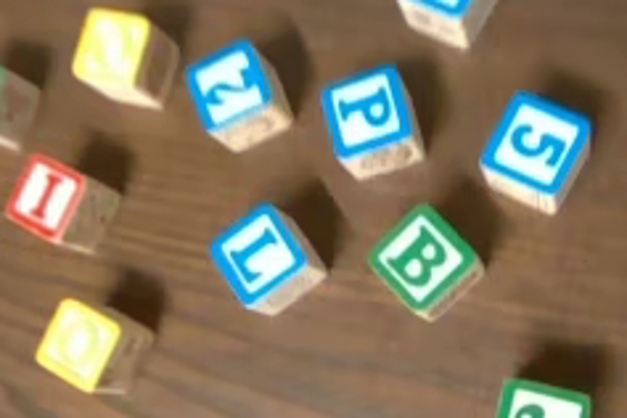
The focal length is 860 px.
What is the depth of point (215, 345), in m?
0.363
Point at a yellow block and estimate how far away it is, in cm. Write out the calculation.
Position in the image: (83, 334)
Opposite edges: (63, 377), (96, 311)
Size in pixels = √((96 - 63)² + (377 - 311)²) = 74 px
Actual size ≈ 3.0 cm
Depth = focal length · actual size / size in pixels = 860 · 3.0 / 74 = 34.9 cm
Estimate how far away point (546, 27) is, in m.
0.339
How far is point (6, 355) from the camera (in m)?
0.391
